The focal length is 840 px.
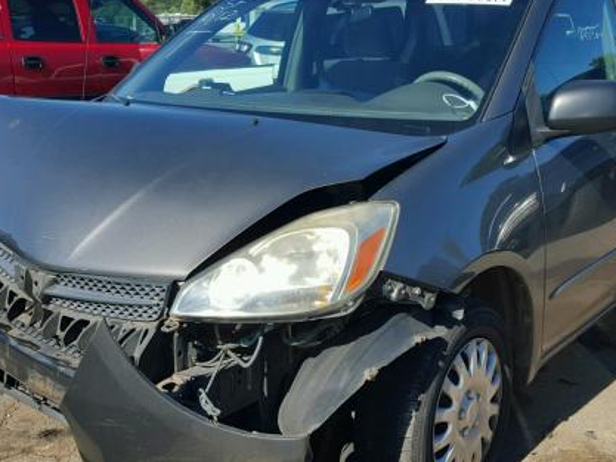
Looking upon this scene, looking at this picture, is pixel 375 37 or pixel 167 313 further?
pixel 375 37

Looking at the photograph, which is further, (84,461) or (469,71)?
(469,71)

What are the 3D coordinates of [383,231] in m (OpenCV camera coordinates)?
(0.20, 0.00, 2.22)

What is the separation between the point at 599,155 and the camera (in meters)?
3.28

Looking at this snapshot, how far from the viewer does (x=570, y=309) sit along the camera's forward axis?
3.25 m

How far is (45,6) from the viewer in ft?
27.0

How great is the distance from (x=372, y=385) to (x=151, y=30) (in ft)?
24.3

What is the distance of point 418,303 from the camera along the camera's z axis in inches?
92.8

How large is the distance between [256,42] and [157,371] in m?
2.04

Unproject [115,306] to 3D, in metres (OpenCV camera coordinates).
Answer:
(-0.52, 0.20, 2.26)

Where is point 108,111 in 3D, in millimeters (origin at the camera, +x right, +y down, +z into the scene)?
(-673, -404, 2828)

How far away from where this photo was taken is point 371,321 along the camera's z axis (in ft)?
7.56

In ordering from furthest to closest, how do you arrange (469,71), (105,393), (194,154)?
1. (469,71)
2. (194,154)
3. (105,393)

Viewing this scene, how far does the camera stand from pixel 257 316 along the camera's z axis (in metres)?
2.11

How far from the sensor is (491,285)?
2.89 metres

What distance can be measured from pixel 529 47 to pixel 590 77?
1.83 ft

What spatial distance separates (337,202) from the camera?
90.9 inches

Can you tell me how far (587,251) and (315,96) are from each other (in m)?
1.21

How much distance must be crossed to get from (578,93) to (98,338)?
71.4 inches

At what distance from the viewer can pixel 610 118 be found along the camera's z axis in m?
2.86

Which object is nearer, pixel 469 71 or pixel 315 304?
pixel 315 304

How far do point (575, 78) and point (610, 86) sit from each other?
45 centimetres

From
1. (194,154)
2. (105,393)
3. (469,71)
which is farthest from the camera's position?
(469,71)
